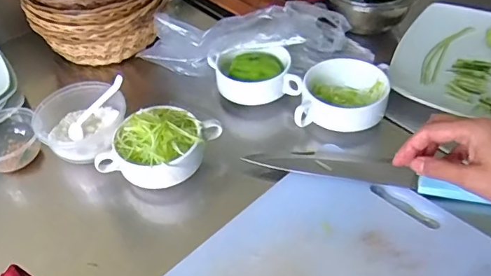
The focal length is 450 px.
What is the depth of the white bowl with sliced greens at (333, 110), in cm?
56.5
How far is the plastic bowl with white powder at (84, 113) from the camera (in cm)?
56.5
